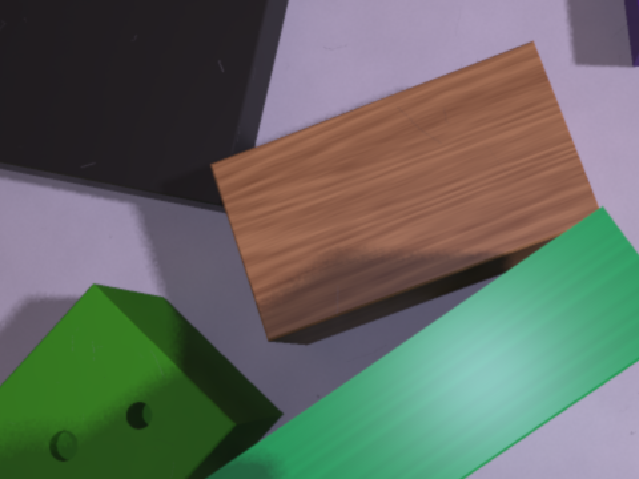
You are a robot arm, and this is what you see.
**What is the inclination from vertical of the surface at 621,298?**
90°

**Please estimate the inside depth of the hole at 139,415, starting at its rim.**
0.010 m

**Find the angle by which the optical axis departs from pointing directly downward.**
15°

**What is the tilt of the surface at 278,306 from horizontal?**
0°

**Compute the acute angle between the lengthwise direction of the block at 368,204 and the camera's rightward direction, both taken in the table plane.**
19°

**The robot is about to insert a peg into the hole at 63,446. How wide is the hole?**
0.008 m

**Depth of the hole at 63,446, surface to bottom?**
0.004 m

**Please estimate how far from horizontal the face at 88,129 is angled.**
0°

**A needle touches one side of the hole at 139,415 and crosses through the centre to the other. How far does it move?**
0.007 m

